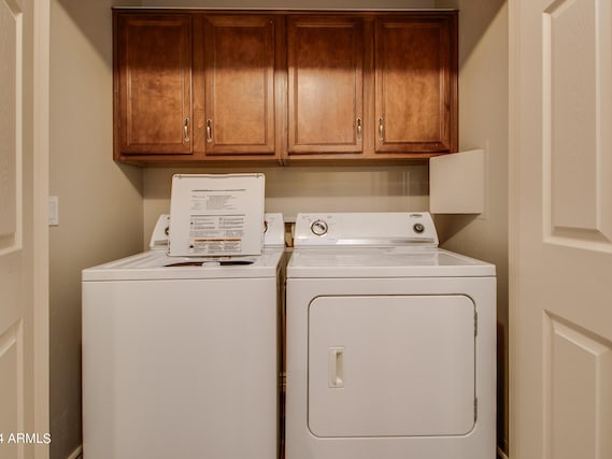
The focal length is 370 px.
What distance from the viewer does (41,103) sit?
0.95m

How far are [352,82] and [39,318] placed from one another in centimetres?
166

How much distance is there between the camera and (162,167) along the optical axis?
2.26 meters

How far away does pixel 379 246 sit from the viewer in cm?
193

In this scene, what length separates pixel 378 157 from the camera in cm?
196

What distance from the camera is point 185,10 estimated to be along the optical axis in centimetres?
188

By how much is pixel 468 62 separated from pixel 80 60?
179cm

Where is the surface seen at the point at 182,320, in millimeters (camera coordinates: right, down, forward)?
(-433, 321, 1302)

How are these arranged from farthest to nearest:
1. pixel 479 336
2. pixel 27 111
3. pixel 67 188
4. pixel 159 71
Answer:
pixel 159 71 > pixel 67 188 > pixel 479 336 > pixel 27 111

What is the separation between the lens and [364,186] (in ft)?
7.38

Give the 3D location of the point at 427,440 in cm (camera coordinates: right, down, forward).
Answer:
(43, 75, 129)

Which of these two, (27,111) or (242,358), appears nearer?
(27,111)

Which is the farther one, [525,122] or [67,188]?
[67,188]

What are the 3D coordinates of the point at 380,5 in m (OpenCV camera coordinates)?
(0.46, -1.37, 2.23)

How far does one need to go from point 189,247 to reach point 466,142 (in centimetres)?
146

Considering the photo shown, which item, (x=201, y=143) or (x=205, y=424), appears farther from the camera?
(x=201, y=143)

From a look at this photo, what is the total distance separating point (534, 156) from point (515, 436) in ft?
2.79

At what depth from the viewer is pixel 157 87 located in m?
1.91

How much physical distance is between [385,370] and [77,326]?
133cm

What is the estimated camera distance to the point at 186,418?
1.31 m

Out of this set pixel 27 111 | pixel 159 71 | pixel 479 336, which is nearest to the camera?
pixel 27 111

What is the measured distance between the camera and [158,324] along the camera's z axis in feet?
4.27

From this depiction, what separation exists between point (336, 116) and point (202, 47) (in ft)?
2.53
